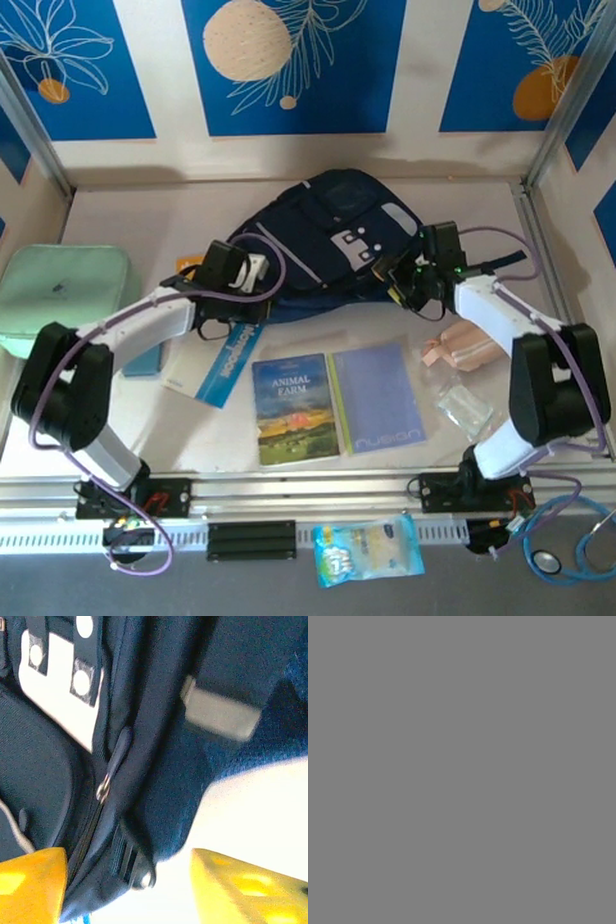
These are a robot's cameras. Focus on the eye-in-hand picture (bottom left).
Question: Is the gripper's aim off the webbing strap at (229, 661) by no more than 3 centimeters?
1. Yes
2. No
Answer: 2

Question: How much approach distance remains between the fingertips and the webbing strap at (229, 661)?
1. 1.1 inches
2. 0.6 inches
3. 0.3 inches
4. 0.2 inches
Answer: 1

